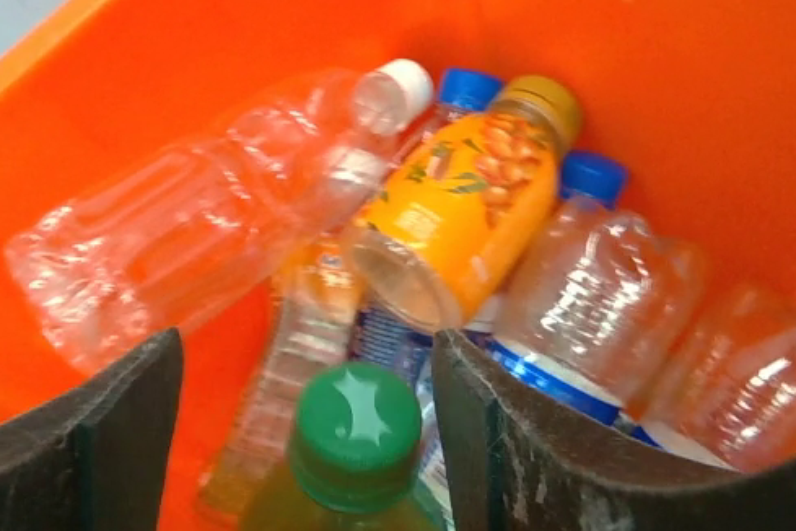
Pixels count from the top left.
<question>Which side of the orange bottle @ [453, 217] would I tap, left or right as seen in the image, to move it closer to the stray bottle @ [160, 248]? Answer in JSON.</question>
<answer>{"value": "right"}</answer>
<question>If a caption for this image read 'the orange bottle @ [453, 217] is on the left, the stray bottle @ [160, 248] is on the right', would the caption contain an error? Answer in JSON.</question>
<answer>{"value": "yes"}</answer>
